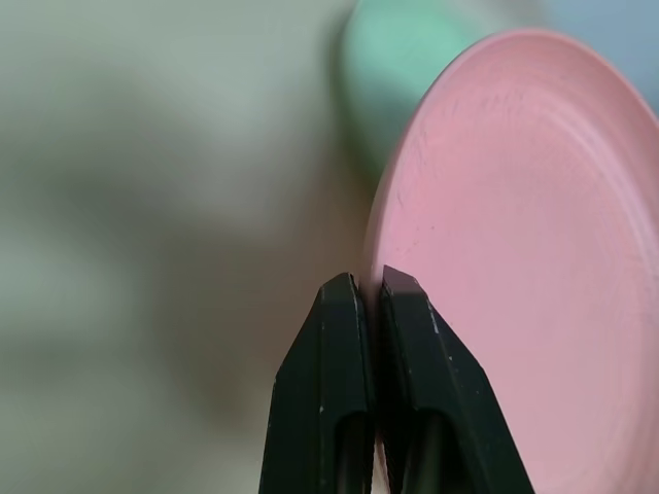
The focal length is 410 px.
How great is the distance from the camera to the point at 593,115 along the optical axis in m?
0.175

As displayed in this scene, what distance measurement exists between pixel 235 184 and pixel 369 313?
11.1cm

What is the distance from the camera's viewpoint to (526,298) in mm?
147

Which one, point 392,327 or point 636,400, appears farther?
point 636,400

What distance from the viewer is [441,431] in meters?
0.060

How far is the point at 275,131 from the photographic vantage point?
198 mm

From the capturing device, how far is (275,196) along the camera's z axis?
0.185m

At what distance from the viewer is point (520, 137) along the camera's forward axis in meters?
0.156

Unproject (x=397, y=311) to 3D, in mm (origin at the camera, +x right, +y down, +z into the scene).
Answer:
(14, 12, 74)

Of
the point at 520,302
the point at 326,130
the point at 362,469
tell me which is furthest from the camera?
the point at 326,130

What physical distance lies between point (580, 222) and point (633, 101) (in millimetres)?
57

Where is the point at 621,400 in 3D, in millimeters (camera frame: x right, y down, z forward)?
(125, 65, 168)

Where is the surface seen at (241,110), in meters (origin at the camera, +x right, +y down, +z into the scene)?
(-0.039, -0.064, 0.190)

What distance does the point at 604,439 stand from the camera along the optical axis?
15.9cm

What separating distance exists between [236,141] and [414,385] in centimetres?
14.9

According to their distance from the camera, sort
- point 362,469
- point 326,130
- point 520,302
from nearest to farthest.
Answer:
1. point 362,469
2. point 520,302
3. point 326,130

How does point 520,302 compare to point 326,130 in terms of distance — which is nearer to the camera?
point 520,302

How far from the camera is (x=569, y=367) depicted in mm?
155

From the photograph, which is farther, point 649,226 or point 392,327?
point 649,226

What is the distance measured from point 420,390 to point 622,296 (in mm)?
171

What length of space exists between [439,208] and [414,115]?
3.6 cm

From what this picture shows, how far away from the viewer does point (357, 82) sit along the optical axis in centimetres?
23.4
